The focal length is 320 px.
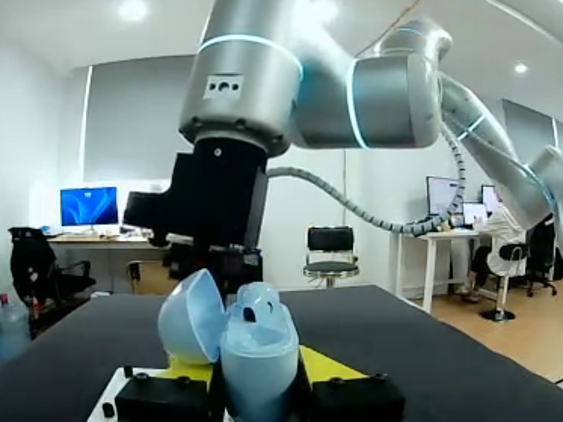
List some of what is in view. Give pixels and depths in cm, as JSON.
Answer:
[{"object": "case", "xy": [255, 360], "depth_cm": 8.5}]

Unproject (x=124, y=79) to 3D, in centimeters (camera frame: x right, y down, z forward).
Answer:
(-151.2, -132.7, 266.4)

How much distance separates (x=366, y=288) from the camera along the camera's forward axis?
2.385ft

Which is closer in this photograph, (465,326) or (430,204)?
(465,326)

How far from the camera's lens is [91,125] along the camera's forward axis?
2.612m

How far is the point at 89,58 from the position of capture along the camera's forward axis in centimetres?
242.1

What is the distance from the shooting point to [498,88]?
2.936 metres

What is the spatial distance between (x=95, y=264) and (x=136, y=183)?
826 millimetres

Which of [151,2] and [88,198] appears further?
[88,198]

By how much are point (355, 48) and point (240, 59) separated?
290.5 cm

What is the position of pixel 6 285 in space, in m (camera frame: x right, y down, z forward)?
(-2.127, 0.553, 1.735)

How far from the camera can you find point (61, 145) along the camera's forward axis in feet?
8.400

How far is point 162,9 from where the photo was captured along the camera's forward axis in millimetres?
1942

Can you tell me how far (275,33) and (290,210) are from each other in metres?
2.636

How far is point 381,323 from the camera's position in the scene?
1.631 feet

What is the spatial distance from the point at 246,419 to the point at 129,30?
2.883m

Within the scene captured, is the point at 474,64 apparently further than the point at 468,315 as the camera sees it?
Yes

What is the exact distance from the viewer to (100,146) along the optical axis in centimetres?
262.4
